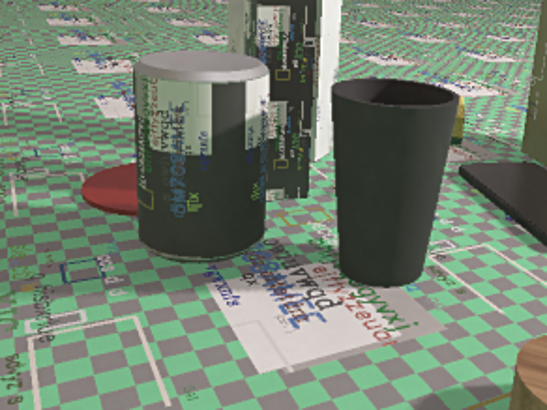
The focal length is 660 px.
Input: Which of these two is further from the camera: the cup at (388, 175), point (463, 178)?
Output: point (463, 178)
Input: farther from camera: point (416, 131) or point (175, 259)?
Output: point (175, 259)
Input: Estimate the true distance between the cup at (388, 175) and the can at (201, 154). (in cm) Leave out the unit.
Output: 10.1
